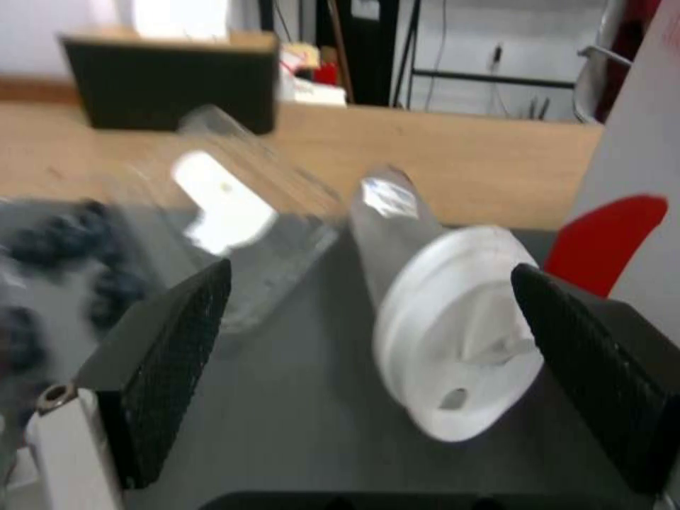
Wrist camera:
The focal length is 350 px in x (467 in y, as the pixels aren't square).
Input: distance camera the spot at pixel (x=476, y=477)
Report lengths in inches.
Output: About 7.1 inches
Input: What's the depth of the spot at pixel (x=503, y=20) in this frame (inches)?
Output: About 87.8 inches
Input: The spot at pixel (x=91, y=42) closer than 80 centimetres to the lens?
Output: Yes
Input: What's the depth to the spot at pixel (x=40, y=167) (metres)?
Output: About 0.352 metres
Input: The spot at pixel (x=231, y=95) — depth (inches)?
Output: About 15.9 inches
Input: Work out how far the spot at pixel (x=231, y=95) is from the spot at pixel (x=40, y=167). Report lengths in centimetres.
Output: About 20.3 centimetres
